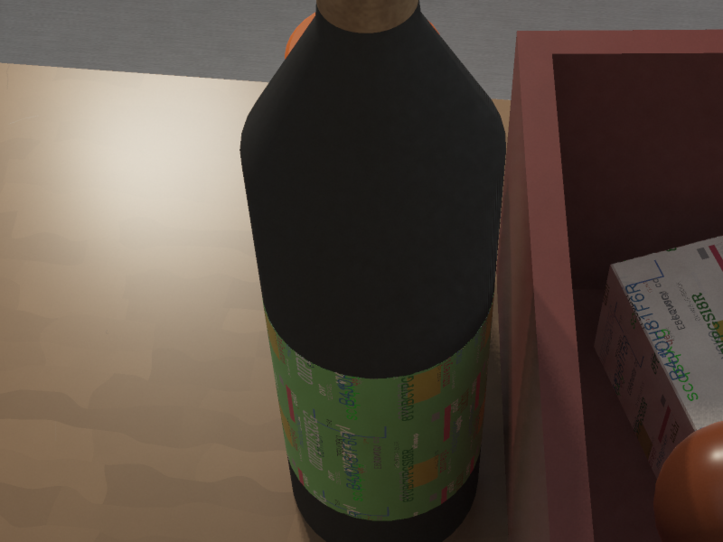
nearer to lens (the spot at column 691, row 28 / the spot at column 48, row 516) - The spot at column 48, row 516
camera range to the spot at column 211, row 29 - 6.8 ft
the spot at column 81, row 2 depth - 7.0 ft
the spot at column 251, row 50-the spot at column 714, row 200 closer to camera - The spot at column 714, row 200
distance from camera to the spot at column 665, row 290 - 1.9 ft
